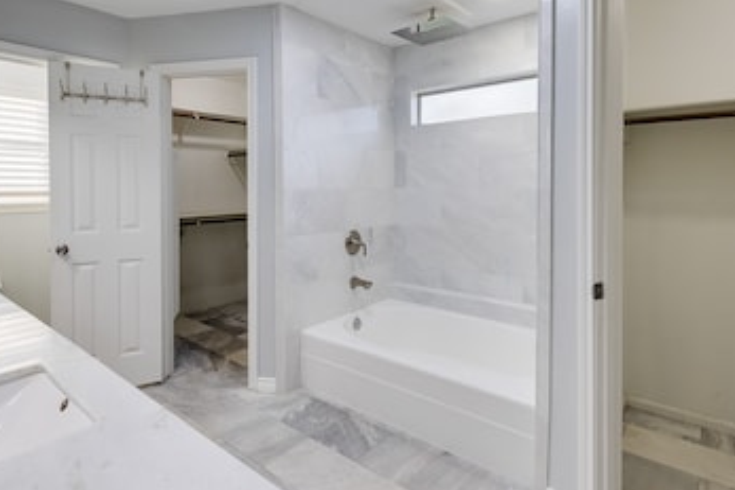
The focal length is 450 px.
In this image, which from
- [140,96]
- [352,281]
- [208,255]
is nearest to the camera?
[140,96]

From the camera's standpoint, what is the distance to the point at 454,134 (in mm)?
3131

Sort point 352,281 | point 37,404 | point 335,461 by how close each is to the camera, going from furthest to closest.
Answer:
1. point 352,281
2. point 335,461
3. point 37,404

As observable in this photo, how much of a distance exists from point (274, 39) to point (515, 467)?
99.9 inches

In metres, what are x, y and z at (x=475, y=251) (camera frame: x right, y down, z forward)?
(0.73, 0.01, 3.14)

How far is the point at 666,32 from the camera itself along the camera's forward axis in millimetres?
2097

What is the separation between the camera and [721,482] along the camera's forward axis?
211 centimetres

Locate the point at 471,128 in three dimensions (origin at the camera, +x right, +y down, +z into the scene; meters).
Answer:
(0.70, -0.82, 3.03)

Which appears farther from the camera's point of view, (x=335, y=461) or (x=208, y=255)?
(x=208, y=255)

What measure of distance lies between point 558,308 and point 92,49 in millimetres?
2935

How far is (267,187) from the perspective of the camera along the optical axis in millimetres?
2695

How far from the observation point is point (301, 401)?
2752 mm

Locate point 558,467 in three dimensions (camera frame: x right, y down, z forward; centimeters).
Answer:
(71, 82, 186)

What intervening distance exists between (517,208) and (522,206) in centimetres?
3

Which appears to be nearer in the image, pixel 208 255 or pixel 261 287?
pixel 261 287

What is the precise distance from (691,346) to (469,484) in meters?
1.45

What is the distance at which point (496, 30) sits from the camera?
9.47 feet

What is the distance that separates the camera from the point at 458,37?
120 inches

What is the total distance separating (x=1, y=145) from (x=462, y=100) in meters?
3.34

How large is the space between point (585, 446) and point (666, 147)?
1.67 meters

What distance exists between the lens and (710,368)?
8.22 feet

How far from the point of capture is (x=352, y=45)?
305cm
